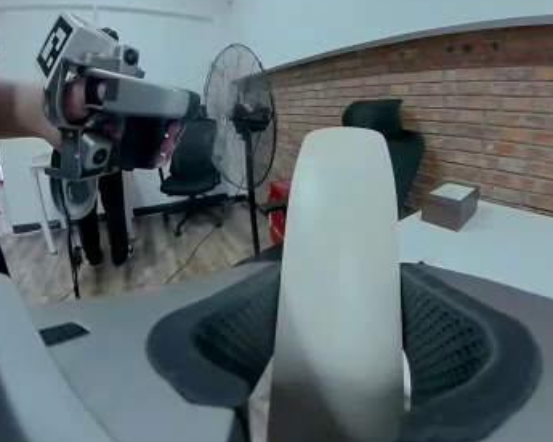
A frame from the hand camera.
Q1. From this vantage point, how far off is point 326,125?
A1. 1.49 metres.

Q2. Tell me the distance between the camera and point 177,149.
A2. 2.48 metres.

Q3. depth from camera for point 156,21
A3. 2.03 metres.

Q4. Which of point 186,64 and point 121,80 is the camera farther from?
A4. Point 186,64.

Q5. Which is the more distant of point 435,215 and point 189,277?
A5. Point 189,277.

